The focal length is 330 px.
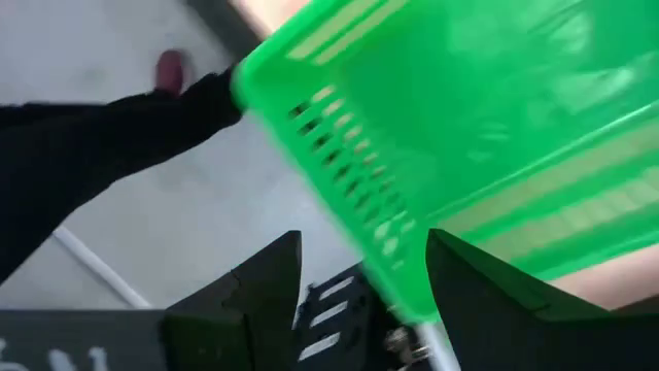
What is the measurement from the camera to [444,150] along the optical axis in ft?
0.51

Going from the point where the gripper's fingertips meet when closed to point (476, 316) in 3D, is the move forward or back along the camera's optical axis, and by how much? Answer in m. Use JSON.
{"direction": "back", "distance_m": 0.032}

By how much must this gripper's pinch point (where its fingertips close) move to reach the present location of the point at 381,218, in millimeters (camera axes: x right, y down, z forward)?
(10, -5, 35)

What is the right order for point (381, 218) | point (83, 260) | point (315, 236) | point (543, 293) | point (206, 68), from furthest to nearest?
point (83, 260)
point (315, 236)
point (206, 68)
point (381, 218)
point (543, 293)

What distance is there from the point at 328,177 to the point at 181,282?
124.8 centimetres

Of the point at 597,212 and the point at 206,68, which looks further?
the point at 206,68

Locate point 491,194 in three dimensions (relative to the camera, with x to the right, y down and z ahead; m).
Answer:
(0.075, 0.003, 0.156)

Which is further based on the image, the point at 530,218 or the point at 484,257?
the point at 530,218

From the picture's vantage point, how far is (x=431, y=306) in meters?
0.14

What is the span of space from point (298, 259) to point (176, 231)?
113.7cm

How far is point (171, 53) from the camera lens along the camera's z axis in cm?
85.8

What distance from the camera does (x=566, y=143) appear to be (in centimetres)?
14.2

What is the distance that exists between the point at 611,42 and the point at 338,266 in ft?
3.12

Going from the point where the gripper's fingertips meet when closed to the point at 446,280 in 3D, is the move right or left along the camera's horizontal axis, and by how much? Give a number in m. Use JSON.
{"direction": "right", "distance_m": 0.021}

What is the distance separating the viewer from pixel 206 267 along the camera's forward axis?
1135 millimetres

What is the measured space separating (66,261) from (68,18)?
0.90 metres

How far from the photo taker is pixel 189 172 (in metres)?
1.00

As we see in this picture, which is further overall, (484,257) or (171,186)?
(171,186)

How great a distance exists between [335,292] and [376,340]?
0.300 ft

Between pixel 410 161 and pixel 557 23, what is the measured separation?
0.08 meters

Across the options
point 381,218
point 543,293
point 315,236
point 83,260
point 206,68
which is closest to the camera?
point 543,293

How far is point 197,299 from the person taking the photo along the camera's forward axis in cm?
6.1

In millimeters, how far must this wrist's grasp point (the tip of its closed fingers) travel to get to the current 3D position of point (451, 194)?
70

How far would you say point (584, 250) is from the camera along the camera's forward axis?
141 mm

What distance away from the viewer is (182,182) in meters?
1.02

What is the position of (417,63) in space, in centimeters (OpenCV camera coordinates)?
(3.7, -5.3, 14.4)

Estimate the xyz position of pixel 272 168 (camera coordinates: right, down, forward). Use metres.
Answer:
(-0.170, -0.052, 0.941)
